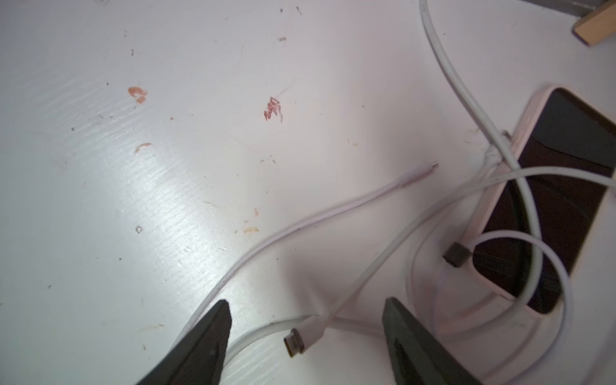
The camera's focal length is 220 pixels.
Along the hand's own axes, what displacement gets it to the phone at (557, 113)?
7.4 in to the right; 2.5 in up; 4.2 in forward.
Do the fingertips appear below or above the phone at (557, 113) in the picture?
Below.
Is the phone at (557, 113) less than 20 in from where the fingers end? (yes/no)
Yes.
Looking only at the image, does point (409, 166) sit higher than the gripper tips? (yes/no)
Yes.
